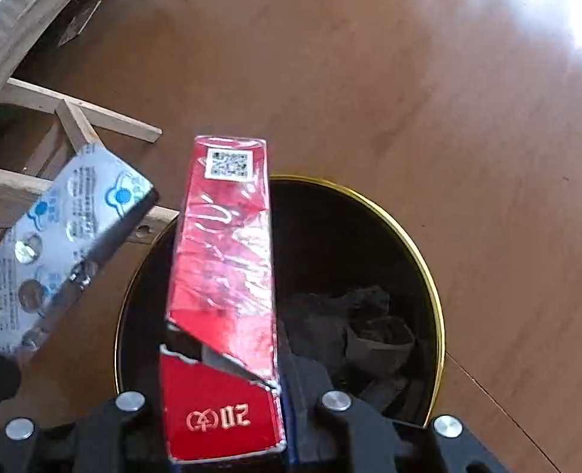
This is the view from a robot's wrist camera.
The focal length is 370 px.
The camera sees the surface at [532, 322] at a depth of 36.3 centimeters.
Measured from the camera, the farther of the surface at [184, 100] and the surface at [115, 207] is the surface at [184, 100].
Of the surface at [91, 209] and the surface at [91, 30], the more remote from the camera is the surface at [91, 30].
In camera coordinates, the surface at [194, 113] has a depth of 69.0 centimeters.
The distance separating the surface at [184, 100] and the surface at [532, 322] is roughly 73.9 centimeters.
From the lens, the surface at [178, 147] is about 67.5 centimeters away.
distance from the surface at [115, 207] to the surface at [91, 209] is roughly 1.0 centimeters
